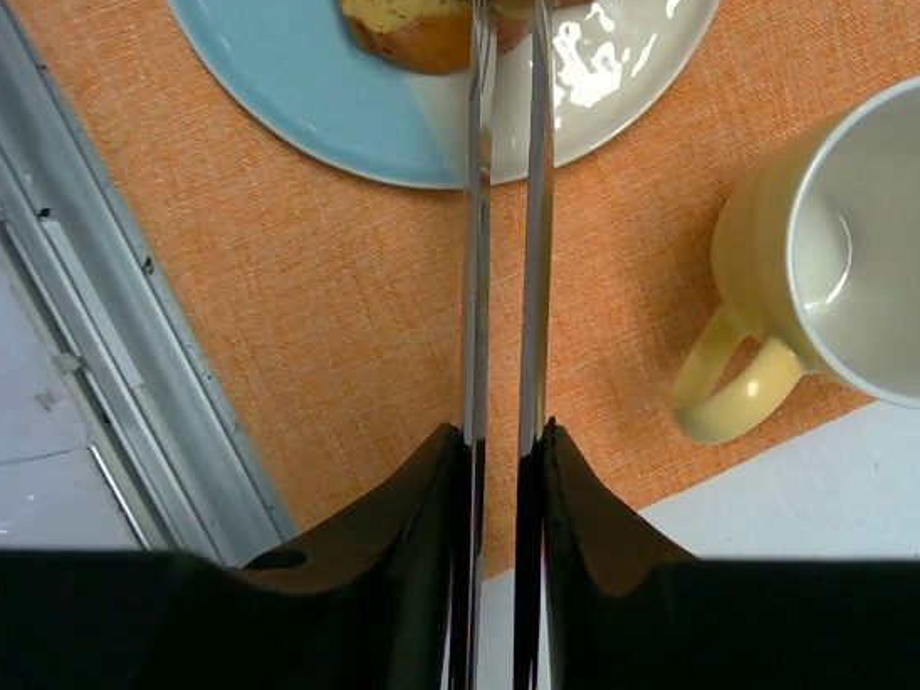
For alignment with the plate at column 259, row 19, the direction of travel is left.
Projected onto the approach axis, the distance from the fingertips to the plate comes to sixteen centimetres.
